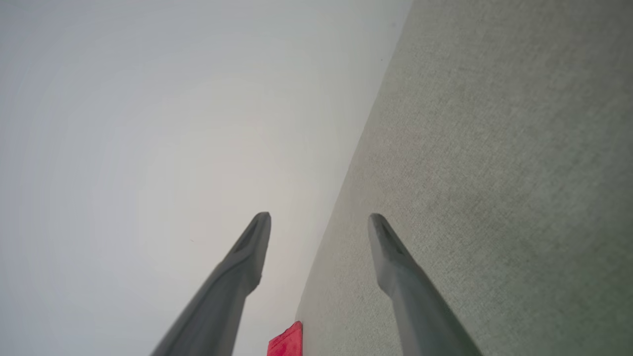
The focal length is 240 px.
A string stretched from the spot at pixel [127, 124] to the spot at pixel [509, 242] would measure 66 centimetres.
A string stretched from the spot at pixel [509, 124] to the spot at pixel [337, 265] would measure 33 centimetres.
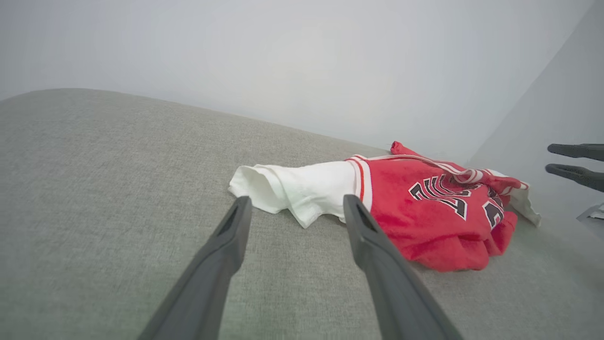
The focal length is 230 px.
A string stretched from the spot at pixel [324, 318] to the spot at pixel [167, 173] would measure 19 centimetres.
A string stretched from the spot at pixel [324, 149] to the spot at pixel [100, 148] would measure 27 centimetres.
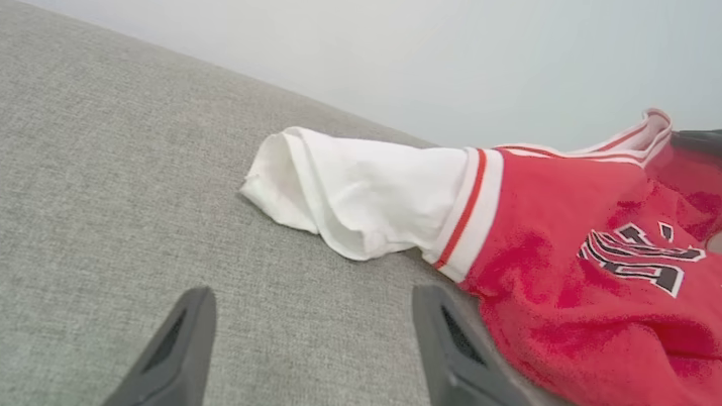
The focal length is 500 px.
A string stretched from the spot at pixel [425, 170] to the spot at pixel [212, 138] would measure 11 centimetres.
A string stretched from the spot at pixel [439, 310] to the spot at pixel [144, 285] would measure 12 centimetres.
